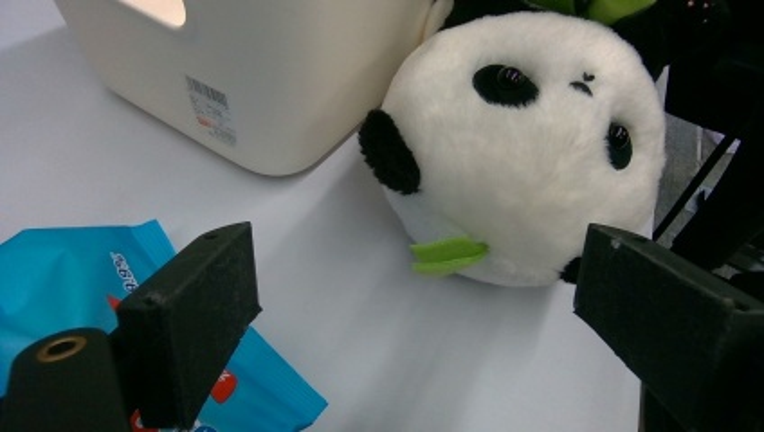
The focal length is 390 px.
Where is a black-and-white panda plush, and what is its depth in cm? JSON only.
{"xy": [527, 153], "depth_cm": 14.4}
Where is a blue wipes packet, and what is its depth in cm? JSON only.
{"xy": [54, 270], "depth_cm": 12.0}
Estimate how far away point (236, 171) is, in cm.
23.5
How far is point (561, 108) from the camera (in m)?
0.143
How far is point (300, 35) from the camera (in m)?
0.153
